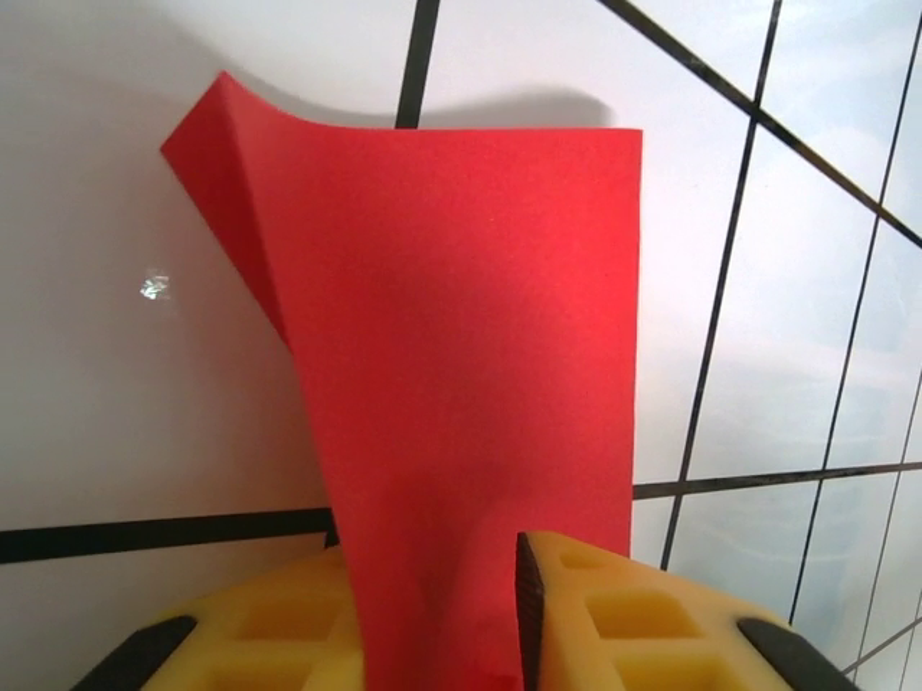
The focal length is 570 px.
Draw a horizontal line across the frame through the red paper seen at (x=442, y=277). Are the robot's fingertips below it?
yes
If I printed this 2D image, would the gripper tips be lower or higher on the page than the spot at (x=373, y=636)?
higher
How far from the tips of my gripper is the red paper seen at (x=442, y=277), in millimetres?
around 46 mm
